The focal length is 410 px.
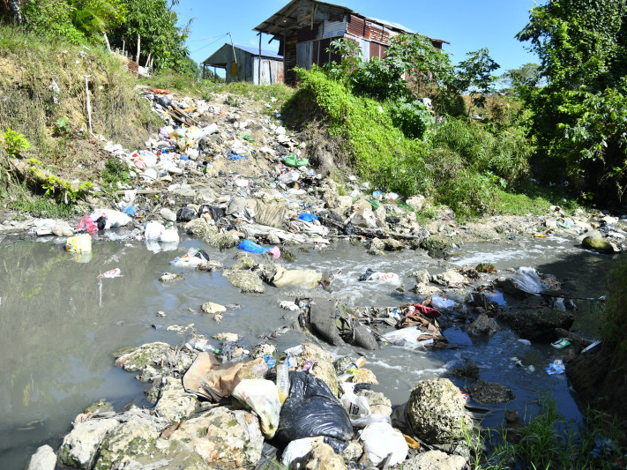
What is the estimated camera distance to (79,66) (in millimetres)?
8954

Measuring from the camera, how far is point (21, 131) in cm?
801

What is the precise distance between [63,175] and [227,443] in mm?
7493

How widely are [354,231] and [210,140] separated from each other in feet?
15.9

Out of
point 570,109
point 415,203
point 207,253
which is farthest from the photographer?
point 570,109

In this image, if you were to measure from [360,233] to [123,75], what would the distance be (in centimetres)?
690

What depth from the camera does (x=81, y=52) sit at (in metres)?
9.03

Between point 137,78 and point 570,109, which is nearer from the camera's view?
point 570,109

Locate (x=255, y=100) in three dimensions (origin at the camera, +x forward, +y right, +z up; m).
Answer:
(13.92, -1.96, 4.54)

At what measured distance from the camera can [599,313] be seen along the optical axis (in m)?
3.65

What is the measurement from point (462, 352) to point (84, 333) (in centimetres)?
357

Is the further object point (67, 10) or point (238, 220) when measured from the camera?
point (67, 10)

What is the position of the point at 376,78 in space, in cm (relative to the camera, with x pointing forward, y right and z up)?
(1266, 196, 486)

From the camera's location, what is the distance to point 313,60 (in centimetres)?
1707

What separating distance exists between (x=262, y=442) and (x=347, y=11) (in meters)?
16.2

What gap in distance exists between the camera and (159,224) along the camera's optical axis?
22.9 ft

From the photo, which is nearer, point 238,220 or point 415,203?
point 238,220

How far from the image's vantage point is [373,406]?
2.90 metres

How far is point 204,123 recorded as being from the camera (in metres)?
11.6

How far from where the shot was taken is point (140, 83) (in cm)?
1308

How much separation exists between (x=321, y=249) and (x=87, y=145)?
5.51 m

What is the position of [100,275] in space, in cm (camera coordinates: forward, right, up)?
(533, -272, -52)

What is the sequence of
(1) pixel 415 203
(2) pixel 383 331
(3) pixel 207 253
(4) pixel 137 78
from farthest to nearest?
(4) pixel 137 78 > (1) pixel 415 203 > (3) pixel 207 253 > (2) pixel 383 331
